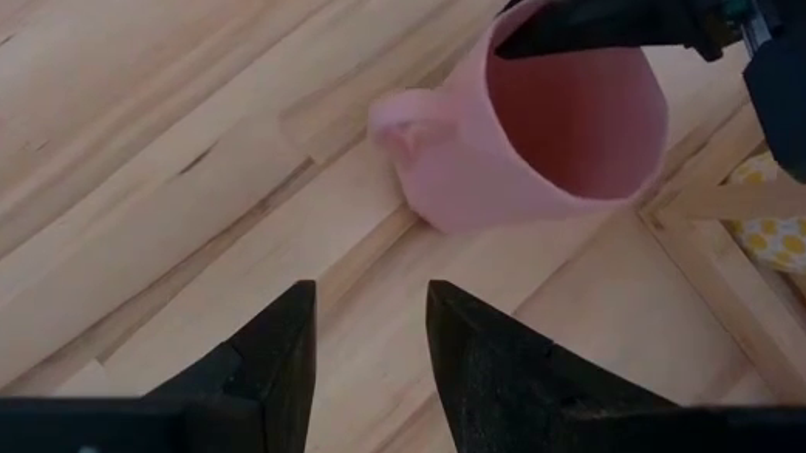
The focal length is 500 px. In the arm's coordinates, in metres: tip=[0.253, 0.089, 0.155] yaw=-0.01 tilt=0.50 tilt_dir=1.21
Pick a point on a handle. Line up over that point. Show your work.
Handle: at (412, 118)
Where the gripper would land: (299, 292)
Offset right in the image ≈ 0.035 m
Offset up in the image ≈ 0.070 m
Image right, in the arm's axes = (cos(yaw), sin(yaw)) = (cos(-0.01), sin(-0.01)) = (1.000, -0.010)
Image up, in the arm's axes = (-sin(yaw), cos(yaw)) = (0.010, 1.000)
Move = offset right · image right + offset up · image up = 0.035 · (1.000, -0.010) + 0.070 · (0.010, 1.000) = (0.036, 0.070) m
Goal = tip + move = (0.253, 0.089) + (0.036, 0.070) = (0.289, 0.159) m
Length of the move = √(0.036² + 0.070²) = 0.079 m
Lined up before the move (within 0.02 m)? 0.079 ≥ 0.02, so no
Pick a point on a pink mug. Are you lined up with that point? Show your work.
Pink mug: at (576, 132)
Where the gripper would land: (299, 292)
Offset right in the image ≈ 0.117 m
Offset up in the image ≈ 0.072 m
Image right, in the arm's axes = (cos(yaw), sin(yaw)) = (cos(-0.01), sin(-0.01)) = (1.000, -0.010)
Image up, in the arm's axes = (-sin(yaw), cos(yaw)) = (0.010, 1.000)
Move = offset right · image right + offset up · image up = 0.117 · (1.000, -0.010) + 0.072 · (0.010, 1.000) = (0.118, 0.071) m
Goal = tip + move = (0.253, 0.089) + (0.118, 0.071) = (0.371, 0.160) m
Length of the move = √(0.118² + 0.071²) = 0.138 m
Lined up (within 0.02 m)? 0.138 ≥ 0.02, so no
